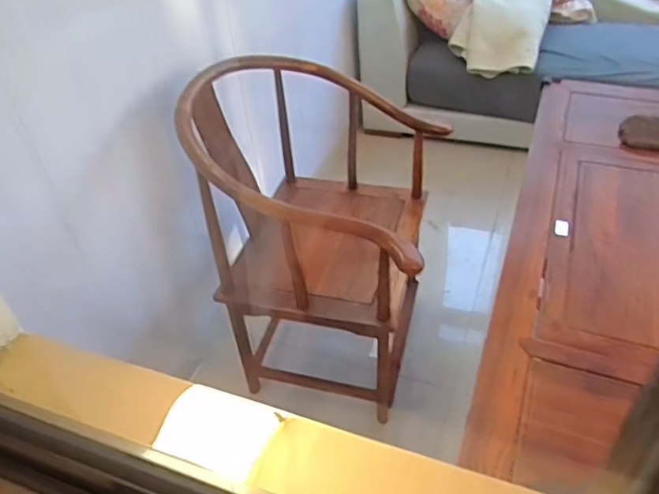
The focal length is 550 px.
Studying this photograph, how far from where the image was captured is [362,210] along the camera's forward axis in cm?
148.8

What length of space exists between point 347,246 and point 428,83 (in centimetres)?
114.7

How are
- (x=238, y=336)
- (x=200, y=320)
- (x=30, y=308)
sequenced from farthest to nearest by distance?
(x=200, y=320) → (x=238, y=336) → (x=30, y=308)

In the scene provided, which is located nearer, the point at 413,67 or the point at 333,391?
the point at 333,391

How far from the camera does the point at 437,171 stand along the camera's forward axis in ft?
7.746

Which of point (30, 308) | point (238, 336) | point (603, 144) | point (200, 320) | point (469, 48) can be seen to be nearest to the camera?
point (30, 308)

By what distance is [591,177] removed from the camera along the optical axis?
1.189 metres

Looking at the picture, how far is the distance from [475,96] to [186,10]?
127.5 cm

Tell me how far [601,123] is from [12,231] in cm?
131.0

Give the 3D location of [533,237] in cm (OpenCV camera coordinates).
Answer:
(39.0, -1.8, 105.8)

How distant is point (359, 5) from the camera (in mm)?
2131

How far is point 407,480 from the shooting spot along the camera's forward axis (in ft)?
1.566

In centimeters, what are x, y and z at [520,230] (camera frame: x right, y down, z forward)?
(37.3, -3.3, 108.3)

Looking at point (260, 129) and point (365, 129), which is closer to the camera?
point (260, 129)

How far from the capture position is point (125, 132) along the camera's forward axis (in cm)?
124.5

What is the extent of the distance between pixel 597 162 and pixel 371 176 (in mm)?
1087

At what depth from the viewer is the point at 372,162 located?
2212mm

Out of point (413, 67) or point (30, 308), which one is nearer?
point (30, 308)

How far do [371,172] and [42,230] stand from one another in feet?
4.512

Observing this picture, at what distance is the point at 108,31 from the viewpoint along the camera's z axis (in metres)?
1.134

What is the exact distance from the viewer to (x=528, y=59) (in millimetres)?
2071

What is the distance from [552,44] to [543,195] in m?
1.355

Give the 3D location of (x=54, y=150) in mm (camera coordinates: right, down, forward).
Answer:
(-526, -184, 1059)
